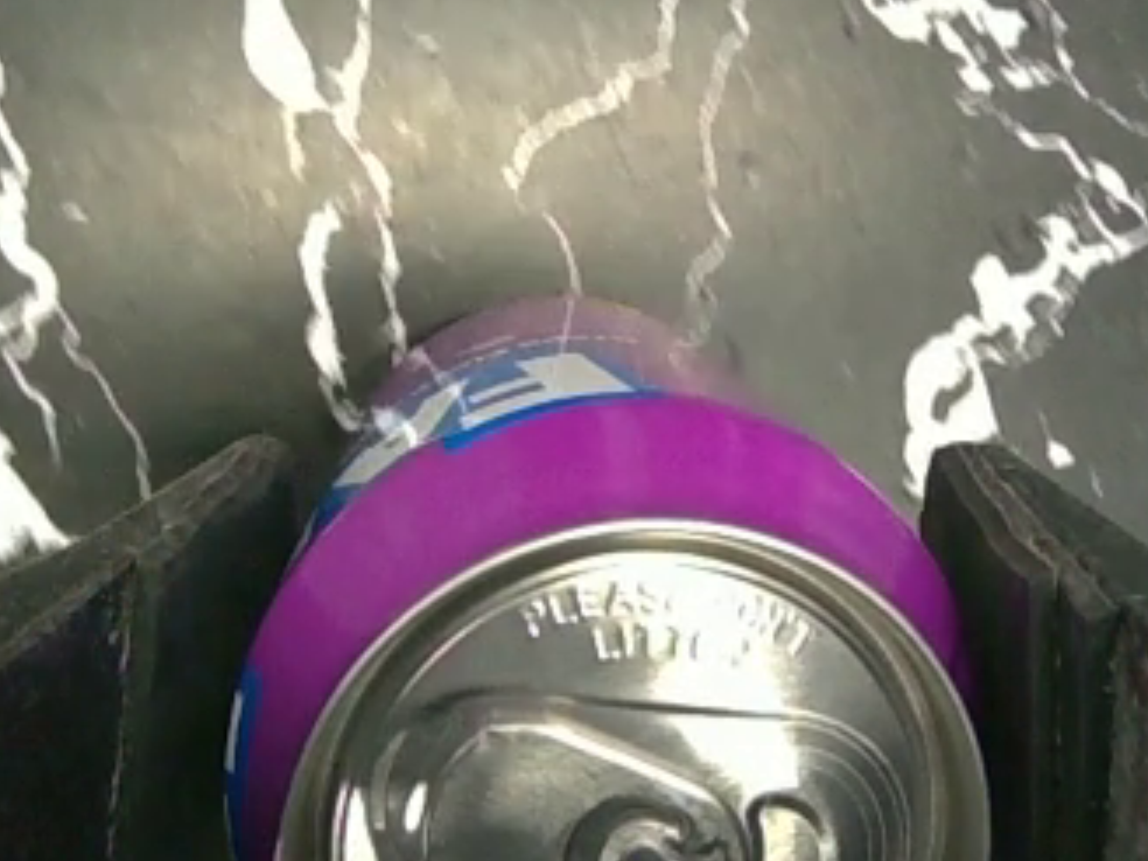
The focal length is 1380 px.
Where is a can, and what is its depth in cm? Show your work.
Location: (607, 775)
Endpoints: (236, 719), (967, 719)
Span in pixels = 967 − 236 = 731 px
Actual span ≈ 5.7 cm
Depth = focal length × actual span / span in pixels = 1380 × 5.7 / 731 = 10.8 cm
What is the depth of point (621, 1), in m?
0.220
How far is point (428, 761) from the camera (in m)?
0.102
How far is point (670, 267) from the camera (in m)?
0.224
